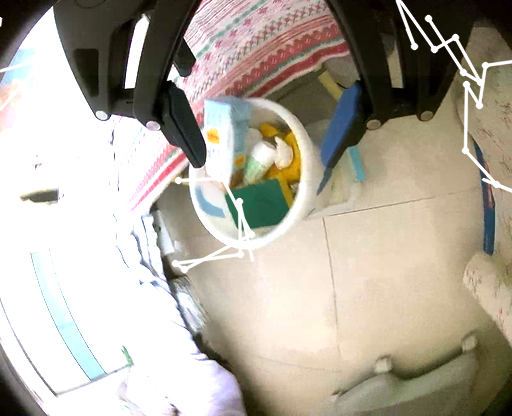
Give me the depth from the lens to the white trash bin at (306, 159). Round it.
The distance between the lens and the white trash bin at (306, 159) is 18 centimetres.

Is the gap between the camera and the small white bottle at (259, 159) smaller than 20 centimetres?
no

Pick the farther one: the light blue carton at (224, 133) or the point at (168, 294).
Between the light blue carton at (224, 133) and the point at (168, 294), the more distant from the lens is the point at (168, 294).

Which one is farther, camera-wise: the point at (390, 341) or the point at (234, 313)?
Of the point at (390, 341) and the point at (234, 313), the one sitting further away is the point at (234, 313).

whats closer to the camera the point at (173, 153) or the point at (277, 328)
Of the point at (173, 153) and the point at (277, 328), the one in front from the camera's view is the point at (173, 153).

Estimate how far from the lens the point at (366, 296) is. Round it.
From where the picture was taken, the point at (366, 296) is about 45 centimetres away.

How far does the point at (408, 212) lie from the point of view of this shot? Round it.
The z-distance from the camera to the point at (408, 212) is 37 centimetres.

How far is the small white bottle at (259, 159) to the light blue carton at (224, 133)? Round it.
A straight line from the small white bottle at (259, 159) to the light blue carton at (224, 133) would be 7 centimetres long.

